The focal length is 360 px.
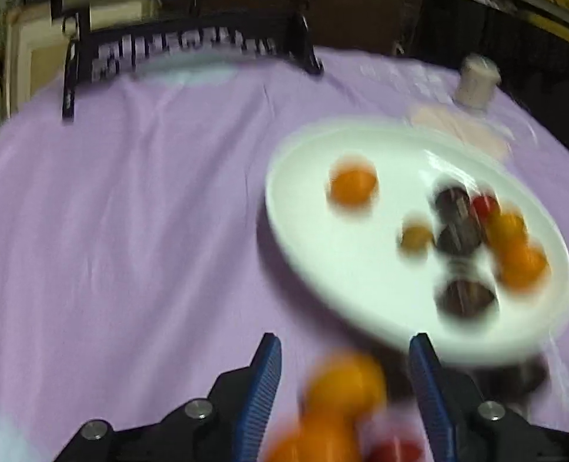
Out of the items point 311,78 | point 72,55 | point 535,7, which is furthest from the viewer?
point 535,7

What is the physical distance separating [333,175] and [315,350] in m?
0.14

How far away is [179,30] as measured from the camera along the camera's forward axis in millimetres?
450

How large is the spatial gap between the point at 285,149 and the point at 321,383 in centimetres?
18.5

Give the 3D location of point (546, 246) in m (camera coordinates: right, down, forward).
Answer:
(0.225, 0.011, 0.253)

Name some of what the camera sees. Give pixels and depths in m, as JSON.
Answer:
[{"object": "red fruit", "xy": [394, 458], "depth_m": 0.132}, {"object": "white plate", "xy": [308, 240], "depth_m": 0.247}, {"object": "small brown fruit", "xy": [417, 235], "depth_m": 0.249}]

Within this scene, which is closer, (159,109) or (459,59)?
(159,109)

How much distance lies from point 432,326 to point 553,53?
1.44 m

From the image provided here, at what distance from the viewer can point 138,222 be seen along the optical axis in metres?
0.26

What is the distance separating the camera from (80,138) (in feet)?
1.15

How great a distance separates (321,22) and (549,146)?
0.88 m

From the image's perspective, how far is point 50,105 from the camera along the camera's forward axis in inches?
16.23

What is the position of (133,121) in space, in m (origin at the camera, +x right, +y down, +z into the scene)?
(-0.171, -0.121, 0.364)

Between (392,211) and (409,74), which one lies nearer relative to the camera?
(392,211)

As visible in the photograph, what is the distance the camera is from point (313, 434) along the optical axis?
0.13 meters

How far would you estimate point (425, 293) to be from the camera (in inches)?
9.00

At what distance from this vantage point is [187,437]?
0.07 m

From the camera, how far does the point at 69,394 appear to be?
0.511 ft
